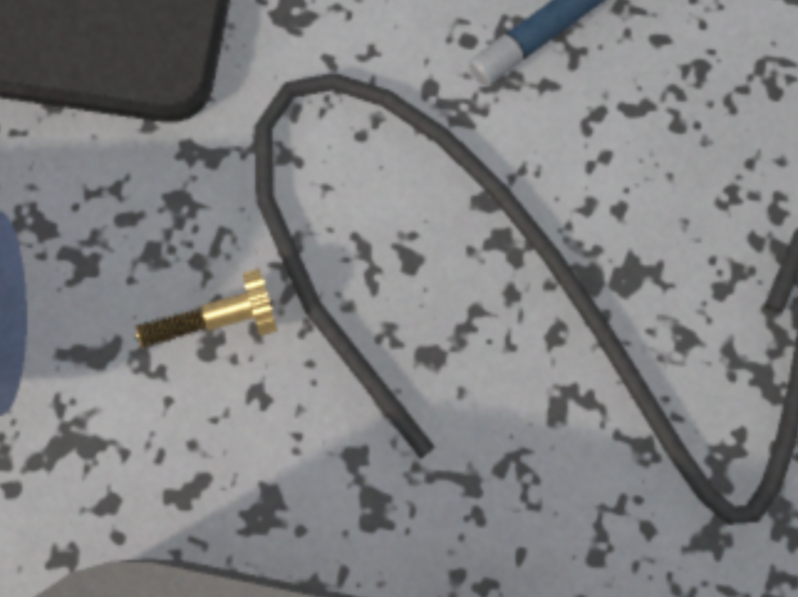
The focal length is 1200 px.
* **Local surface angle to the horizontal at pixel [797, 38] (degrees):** 0 degrees
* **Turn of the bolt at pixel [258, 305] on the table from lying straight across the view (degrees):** 17 degrees
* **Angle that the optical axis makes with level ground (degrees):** 78 degrees
